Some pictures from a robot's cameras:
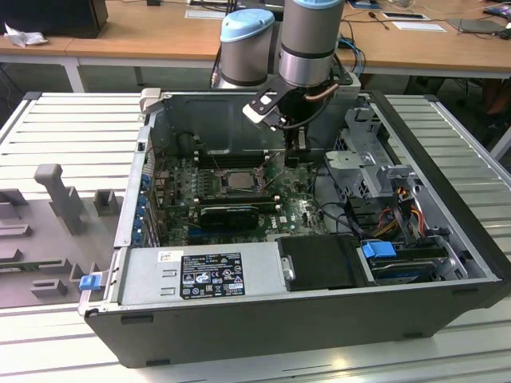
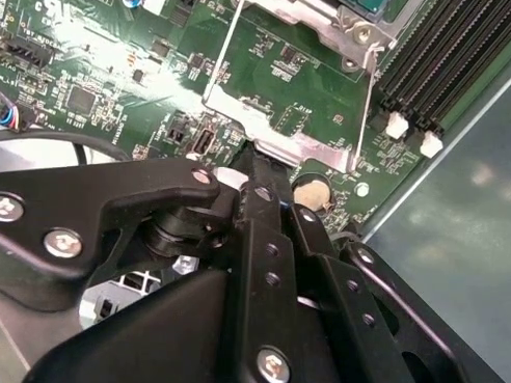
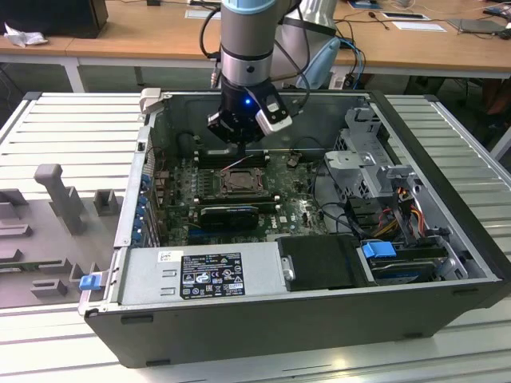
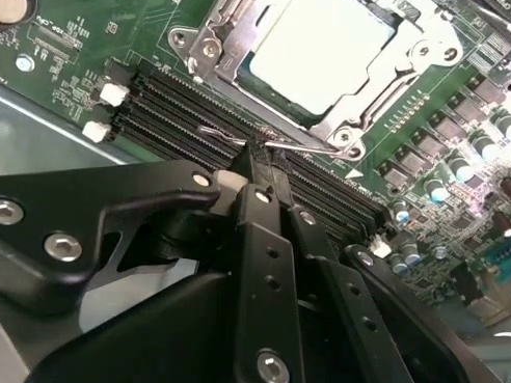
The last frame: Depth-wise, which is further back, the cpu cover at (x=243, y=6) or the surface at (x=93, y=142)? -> surface at (x=93, y=142)
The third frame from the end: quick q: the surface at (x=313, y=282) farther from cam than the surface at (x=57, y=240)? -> Yes.
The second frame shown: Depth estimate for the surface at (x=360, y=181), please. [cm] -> 22.0
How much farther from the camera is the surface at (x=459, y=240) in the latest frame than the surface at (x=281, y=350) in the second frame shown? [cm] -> 16.2
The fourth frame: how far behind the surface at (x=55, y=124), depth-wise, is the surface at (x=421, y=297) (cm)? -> 7.1
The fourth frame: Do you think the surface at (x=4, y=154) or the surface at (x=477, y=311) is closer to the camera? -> surface at (x=4, y=154)
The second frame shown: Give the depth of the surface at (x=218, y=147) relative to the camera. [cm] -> 20.4
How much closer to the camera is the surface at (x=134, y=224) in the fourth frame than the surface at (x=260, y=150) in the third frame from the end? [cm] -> 7.2
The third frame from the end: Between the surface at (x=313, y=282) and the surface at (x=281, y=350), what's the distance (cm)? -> 3.6
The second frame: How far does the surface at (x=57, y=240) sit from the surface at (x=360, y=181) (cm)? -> 17.7
